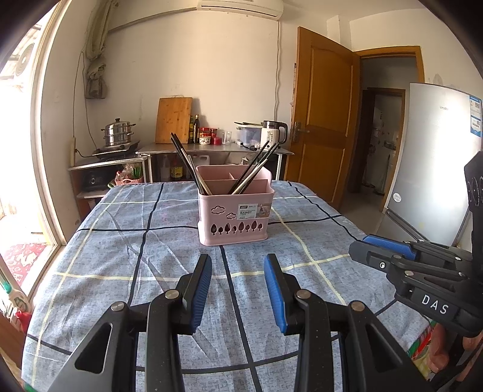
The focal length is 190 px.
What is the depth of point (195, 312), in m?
0.073
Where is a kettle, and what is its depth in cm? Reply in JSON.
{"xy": [270, 131], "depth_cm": 130.0}
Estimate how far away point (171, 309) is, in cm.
6.9
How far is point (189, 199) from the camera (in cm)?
54.5
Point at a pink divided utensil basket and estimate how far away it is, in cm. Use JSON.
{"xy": [228, 218], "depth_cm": 35.9}
